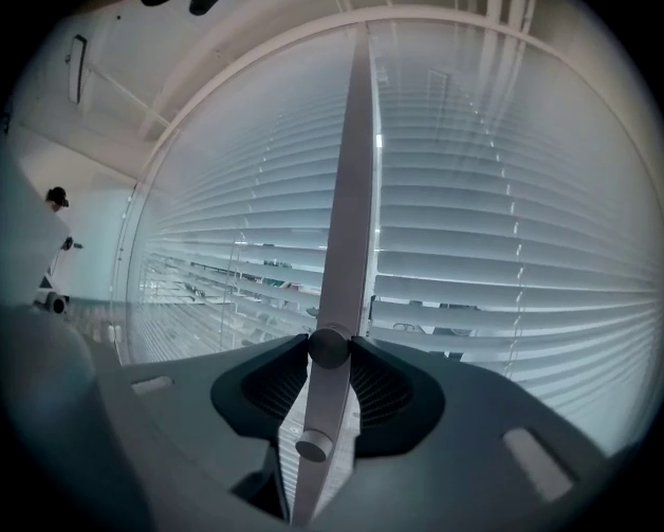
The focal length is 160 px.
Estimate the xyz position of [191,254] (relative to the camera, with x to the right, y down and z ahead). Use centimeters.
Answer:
(-31.0, -2.4, 28.9)

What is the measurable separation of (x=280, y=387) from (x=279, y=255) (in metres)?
0.151

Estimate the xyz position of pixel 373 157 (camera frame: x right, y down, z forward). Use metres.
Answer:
(0.038, -0.099, 0.125)

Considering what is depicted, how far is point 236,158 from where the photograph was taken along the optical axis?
277 mm

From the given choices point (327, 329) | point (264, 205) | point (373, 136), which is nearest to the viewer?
point (327, 329)

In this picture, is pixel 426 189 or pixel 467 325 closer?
pixel 467 325

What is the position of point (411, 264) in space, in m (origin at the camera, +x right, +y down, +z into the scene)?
(0.075, -0.001, 0.141)

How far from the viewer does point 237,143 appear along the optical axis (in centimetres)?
29.1

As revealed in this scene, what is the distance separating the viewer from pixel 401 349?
0.076 metres

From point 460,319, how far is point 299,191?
0.762 ft

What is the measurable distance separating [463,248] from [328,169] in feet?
0.591

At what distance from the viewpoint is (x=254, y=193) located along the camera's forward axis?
23.2 centimetres

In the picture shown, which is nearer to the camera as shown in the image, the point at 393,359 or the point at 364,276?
the point at 393,359

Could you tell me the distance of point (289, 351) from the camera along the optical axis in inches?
3.21

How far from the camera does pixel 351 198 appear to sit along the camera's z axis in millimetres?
125

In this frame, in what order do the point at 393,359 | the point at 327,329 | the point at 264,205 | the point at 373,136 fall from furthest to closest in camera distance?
the point at 264,205
the point at 373,136
the point at 327,329
the point at 393,359

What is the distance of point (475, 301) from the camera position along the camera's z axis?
118 millimetres

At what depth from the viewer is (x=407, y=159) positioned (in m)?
0.154

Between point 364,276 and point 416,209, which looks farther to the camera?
point 416,209

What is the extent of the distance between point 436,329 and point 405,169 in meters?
0.169

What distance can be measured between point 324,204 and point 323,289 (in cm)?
10.9

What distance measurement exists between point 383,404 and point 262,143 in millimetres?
394

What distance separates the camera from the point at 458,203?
0.133 m
